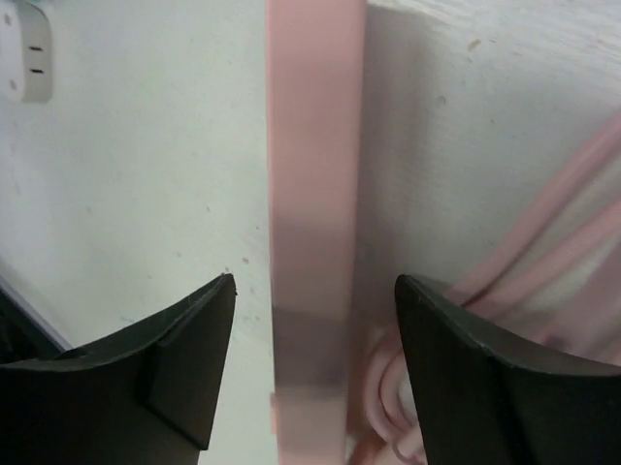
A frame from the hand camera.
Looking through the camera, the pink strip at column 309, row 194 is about 113 mm away.
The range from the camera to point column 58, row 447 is 56 mm.
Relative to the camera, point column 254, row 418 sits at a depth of 227 mm.
